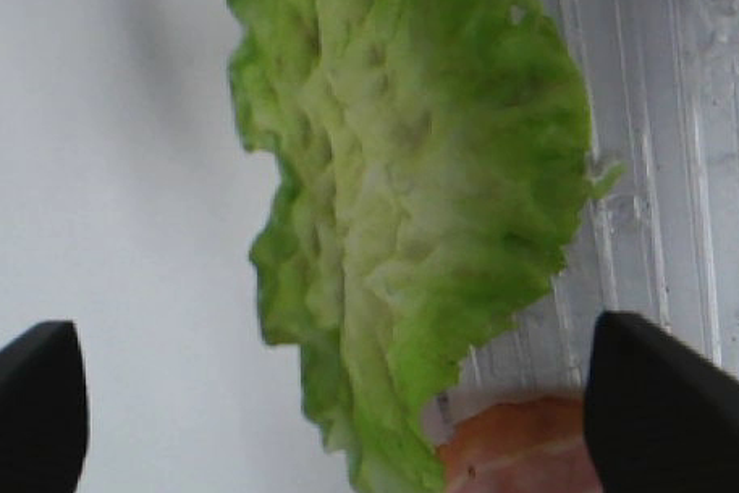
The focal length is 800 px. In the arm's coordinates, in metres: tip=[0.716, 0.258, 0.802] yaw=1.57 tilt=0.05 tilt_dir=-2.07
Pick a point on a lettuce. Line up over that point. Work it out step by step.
Lettuce: at (411, 199)
Where the gripper would land: (332, 373)
Error right in the image ≈ 0.015 m
Error up in the image ≈ 0.007 m
Image right, in the arm's axes = (cos(yaw), sin(yaw)) = (cos(1.57), sin(1.57)) = (0.001, 1.000)
Image up, in the arm's axes = (-sin(yaw), cos(yaw)) = (-1.000, 0.001)
Move = error right × image right + error up × image up = 0.015 × (0.001, 1.000) + 0.007 × (-1.000, 0.001) = (-0.007, 0.015) m
Target = tip + move = (0.716, 0.258) + (-0.007, 0.015) = (0.709, 0.273) m
Length of the move = √((-0.007)² + 0.015²) = 0.017 m
Lined up to begin with (within 0.02 m)? 0.017 < 0.02, so yes
